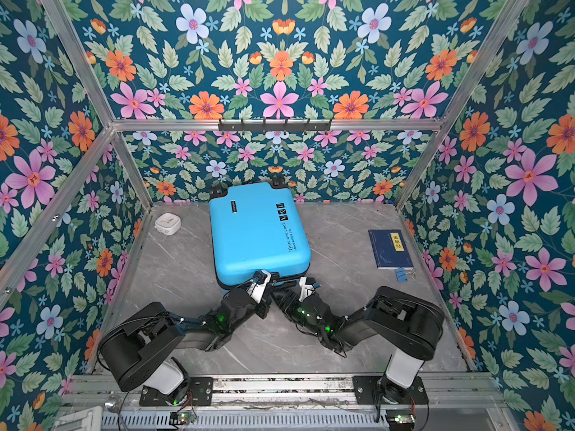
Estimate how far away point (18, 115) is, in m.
0.620
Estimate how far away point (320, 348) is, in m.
0.833
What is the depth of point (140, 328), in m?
0.470
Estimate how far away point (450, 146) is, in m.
0.943
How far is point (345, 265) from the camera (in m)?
1.020
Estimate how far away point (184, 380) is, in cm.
64.3
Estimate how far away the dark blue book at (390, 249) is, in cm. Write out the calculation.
Physical size ≈ 13.7 cm
Opposite edges: (374, 253), (406, 245)
Apparent size = √((406 - 374)² + (253 - 245)²) = 33 px
Focal length ≈ 260 px
Depth = focal length × physical size / apparent size = 260 × 13.7 / 33 = 107.9 cm
